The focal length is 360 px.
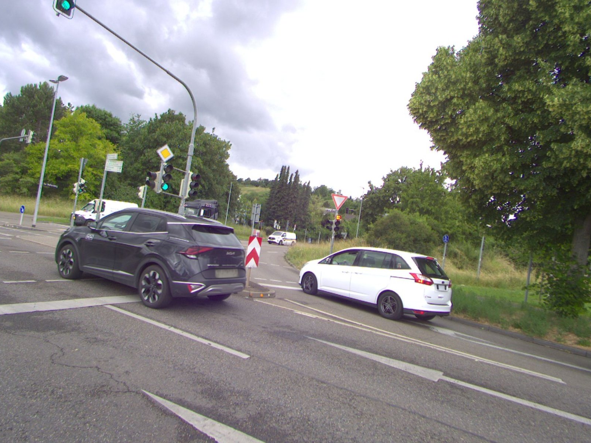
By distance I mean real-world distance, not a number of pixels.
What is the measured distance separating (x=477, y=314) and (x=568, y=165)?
4414mm

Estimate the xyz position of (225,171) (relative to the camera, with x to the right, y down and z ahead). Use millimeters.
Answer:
(-12251, -8305, 63300)

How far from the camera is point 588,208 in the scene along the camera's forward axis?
411 inches

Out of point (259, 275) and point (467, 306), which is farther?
point (467, 306)

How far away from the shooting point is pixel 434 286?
8581mm

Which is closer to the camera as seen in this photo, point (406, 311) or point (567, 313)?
point (406, 311)

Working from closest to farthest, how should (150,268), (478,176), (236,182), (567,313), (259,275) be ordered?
(150,268) < (259,275) < (478,176) < (567,313) < (236,182)

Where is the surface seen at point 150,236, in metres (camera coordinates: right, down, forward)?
(-2.59, 0.26, 6.37)

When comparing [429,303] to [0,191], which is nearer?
[429,303]

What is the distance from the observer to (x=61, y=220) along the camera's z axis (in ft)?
104

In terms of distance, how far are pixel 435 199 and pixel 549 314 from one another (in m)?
24.3

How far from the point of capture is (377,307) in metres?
9.02

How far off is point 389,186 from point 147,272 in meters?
42.4

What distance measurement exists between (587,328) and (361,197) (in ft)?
125

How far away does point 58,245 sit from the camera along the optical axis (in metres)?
12.9

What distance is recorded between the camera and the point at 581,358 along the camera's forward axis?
8.14m

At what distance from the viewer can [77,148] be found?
46.3 m

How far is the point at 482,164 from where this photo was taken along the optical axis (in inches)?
379

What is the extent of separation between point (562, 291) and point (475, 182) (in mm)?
3730

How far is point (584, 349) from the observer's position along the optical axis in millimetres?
8712

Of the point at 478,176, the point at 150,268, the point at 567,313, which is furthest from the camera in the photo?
the point at 567,313

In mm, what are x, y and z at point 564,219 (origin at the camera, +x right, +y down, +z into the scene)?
(7448, -56, 10554)

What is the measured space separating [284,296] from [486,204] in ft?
24.0
